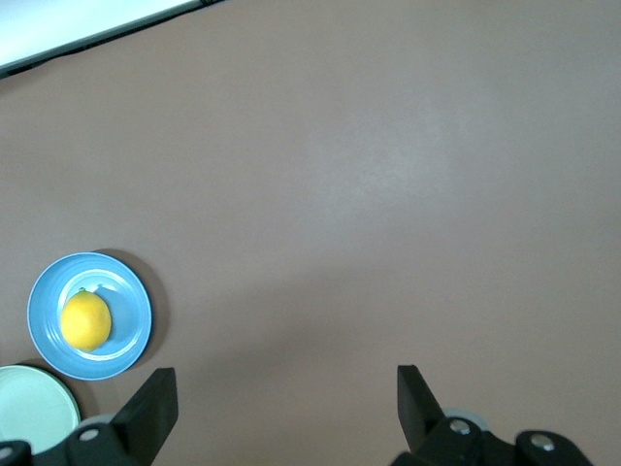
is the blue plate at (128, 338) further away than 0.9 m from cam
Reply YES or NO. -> NO.
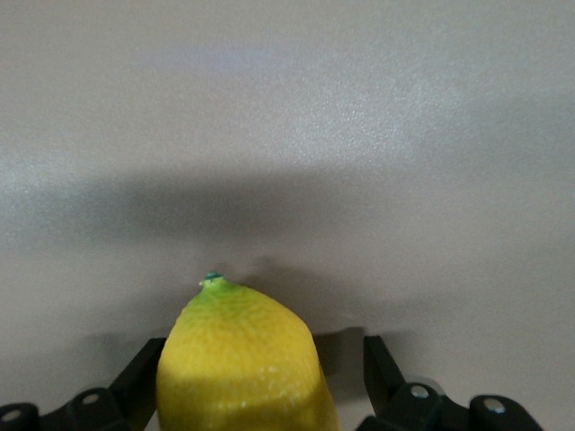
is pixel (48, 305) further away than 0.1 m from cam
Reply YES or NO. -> YES.
